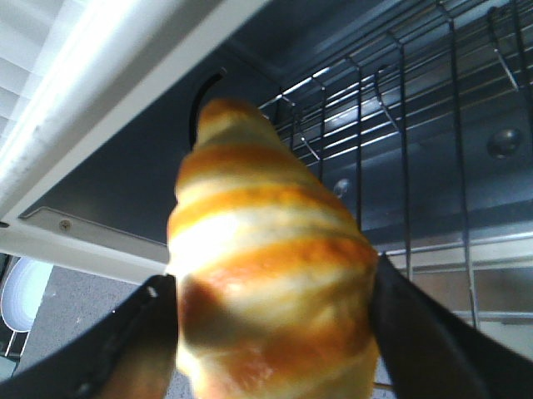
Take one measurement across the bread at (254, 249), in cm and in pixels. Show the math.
Real span: about 5.9 cm
Opposite edges: (170, 250), (371, 248)
Span in the image = sqrt((371 - 170)^2 + (250 - 248)^2) = 201 px
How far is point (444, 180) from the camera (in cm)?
21.2
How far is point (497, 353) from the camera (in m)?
0.072
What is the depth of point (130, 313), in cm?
9.0
